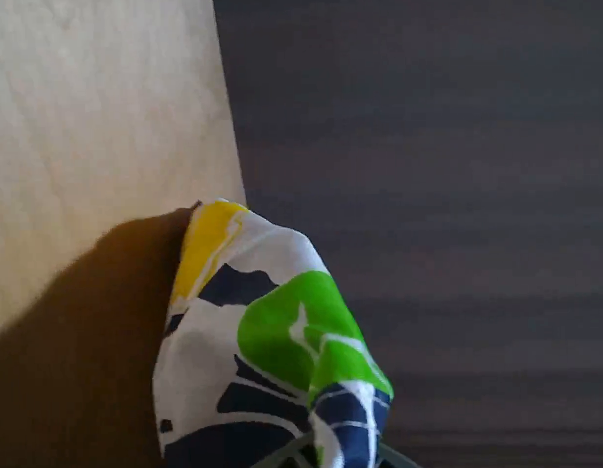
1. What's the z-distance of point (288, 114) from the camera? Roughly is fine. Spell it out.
eighty-six centimetres
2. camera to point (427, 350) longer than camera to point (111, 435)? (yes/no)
yes
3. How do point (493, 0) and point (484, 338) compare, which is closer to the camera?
point (493, 0)
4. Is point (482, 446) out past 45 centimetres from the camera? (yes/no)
yes
